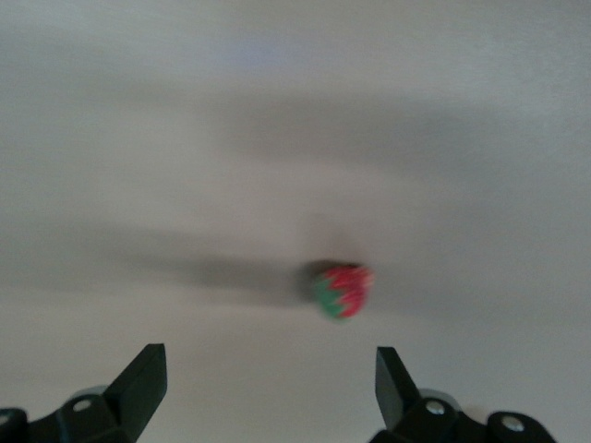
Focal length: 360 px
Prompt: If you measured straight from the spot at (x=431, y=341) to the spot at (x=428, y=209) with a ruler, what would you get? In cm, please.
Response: 10.3 cm

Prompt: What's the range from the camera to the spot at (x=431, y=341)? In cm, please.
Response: 25.4 cm

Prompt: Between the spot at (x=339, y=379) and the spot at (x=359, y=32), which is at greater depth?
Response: the spot at (x=339, y=379)

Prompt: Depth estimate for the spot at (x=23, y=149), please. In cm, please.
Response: 18.1 cm

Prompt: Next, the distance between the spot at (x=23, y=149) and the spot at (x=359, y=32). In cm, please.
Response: 17.9 cm

